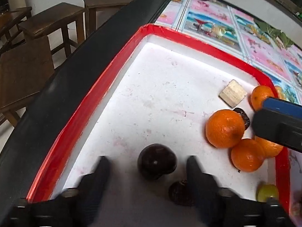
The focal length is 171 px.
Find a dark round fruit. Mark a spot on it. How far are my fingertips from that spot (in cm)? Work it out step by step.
Where the fingertips would meet: at (147, 160), depth ~ 13.1 cm
Dark round fruit: at (157, 161), depth ~ 11.5 cm
Ahead = object depth - fingertip depth = 11.5 - 13.1 = -1.6 cm
Right of the fingertips ~ 0.7 cm
Down from the fingertips ~ -0.3 cm
Straight-line distance = sqrt(ahead**2 + right**2 + down**2) = sqrt((-1.6)**2 + 0.7**2 + (-0.3)**2) = 1.8 cm
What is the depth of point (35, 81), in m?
0.498
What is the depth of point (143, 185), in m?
0.126
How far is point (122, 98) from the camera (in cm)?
16.8
